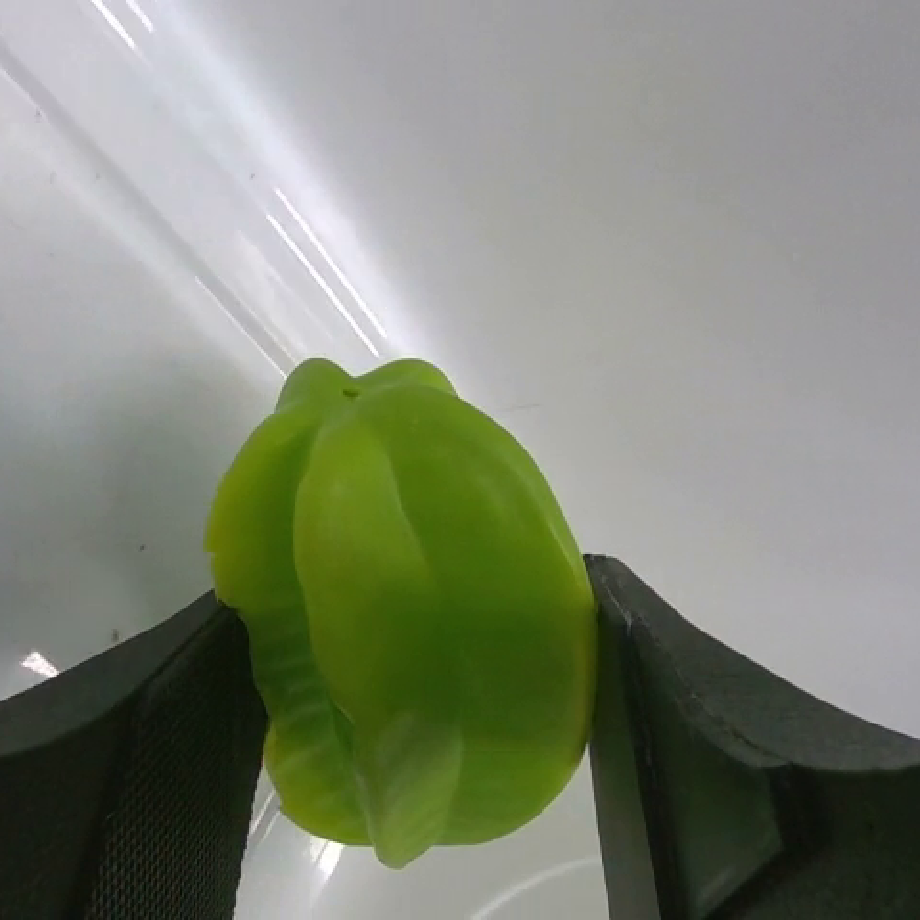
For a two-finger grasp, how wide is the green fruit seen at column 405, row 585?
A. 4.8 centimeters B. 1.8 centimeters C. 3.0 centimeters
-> A
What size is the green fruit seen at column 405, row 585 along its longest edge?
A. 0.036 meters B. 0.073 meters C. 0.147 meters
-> B
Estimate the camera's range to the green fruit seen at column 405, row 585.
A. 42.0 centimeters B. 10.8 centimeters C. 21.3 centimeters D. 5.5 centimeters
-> B
